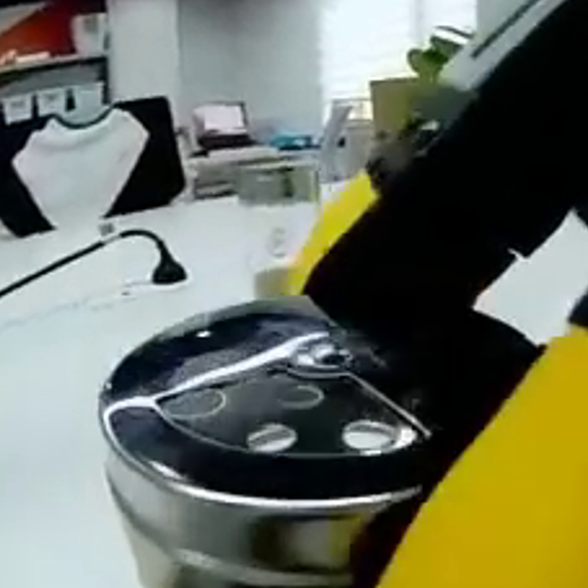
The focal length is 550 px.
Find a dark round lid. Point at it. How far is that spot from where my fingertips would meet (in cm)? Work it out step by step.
Where the fingertips would meet: pixel (336, 582), depth ~ 12.4 cm
Dark round lid: pixel (262, 402), depth ~ 5.8 cm
Forward = object depth - fingertip depth = 5.8 - 12.4 = -6.6 cm
Right of the fingertips ~ -0.6 cm
Down from the fingertips ~ -4.7 cm
Total distance = sqrt(forward**2 + right**2 + down**2) = sqrt((-6.6)**2 + (-0.6)**2 + (-4.7)**2) = 8.1 cm
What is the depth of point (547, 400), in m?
0.034
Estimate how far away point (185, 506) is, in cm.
4.8
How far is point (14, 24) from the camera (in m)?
3.497
